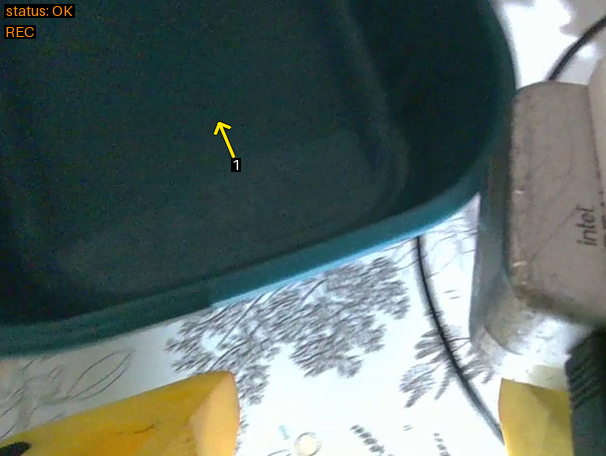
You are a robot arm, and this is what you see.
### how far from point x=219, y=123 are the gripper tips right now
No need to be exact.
12 cm

